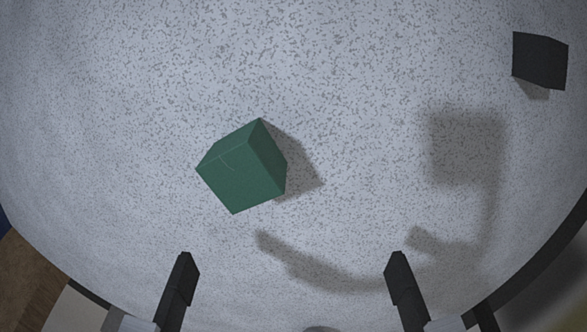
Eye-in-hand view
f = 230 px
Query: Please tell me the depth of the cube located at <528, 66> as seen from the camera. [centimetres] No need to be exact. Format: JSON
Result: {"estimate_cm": 7}
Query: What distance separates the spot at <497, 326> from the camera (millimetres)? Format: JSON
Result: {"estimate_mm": 789}
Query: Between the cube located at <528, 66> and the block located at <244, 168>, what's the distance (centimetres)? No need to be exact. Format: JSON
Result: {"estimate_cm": 17}
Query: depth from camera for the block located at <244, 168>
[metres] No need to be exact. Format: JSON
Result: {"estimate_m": 0.09}
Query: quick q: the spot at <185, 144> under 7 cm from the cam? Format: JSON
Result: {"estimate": false}
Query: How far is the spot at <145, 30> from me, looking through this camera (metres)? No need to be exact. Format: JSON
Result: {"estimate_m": 0.09}
